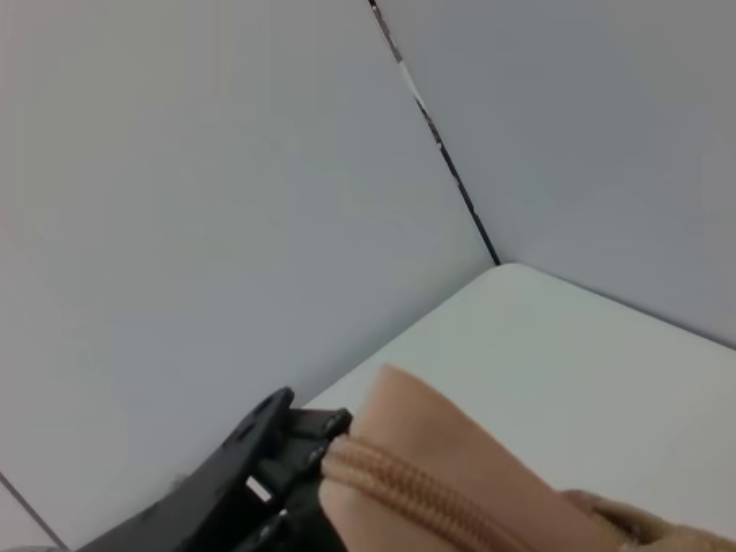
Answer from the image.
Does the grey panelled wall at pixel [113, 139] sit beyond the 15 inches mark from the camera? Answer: Yes.
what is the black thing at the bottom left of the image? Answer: a robot gripper
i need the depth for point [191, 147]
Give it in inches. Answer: About 27.2 inches.
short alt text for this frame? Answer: Black gripper by a peach-tan item in a grey-walled corner
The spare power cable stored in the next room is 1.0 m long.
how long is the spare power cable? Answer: 1.0 m
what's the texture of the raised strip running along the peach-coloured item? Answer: ribbed, like braid or zipper coil
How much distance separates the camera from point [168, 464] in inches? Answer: About 29.4 inches.
